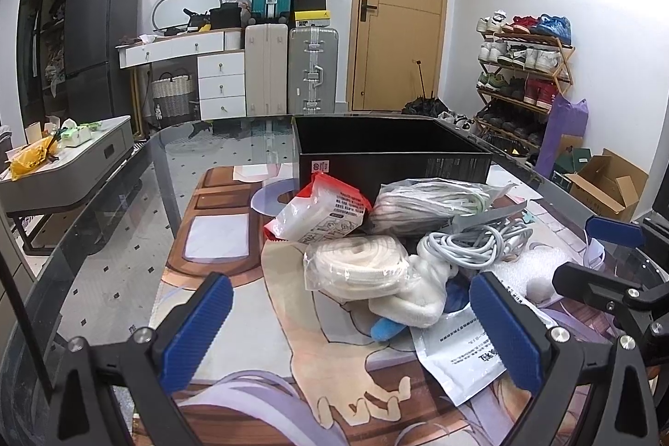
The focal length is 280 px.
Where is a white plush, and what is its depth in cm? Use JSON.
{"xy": [423, 291], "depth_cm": 14.7}
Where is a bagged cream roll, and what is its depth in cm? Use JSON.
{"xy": [359, 268], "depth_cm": 14.6}
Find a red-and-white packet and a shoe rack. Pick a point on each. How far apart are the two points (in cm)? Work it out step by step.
Red-and-white packet: pixel (322, 213), depth ~ 17.7 cm
Shoe rack: pixel (525, 79), depth ~ 150.2 cm
Gap across the image ~ 137.3 cm
Depth gap = 150.2 - 17.7 = 132.5 cm
Distance = sqrt(gap across the image**2 + depth gap**2) = sqrt(137.3**2 + 132.5**2) = 190.8 cm
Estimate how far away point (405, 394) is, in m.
0.121
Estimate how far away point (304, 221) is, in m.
0.180
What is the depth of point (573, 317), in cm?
15.7
